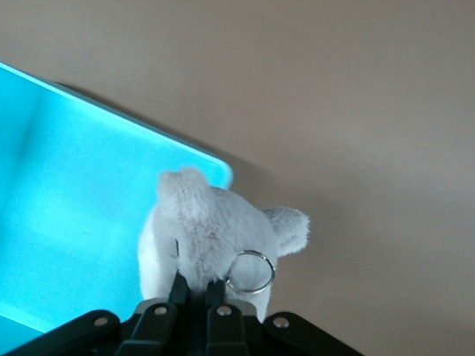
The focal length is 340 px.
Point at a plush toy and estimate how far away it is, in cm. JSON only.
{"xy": [204, 233], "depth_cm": 14.6}
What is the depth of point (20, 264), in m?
0.42
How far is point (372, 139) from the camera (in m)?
0.40
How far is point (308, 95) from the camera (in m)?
0.39
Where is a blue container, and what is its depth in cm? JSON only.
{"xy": [48, 174], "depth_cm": 40.2}
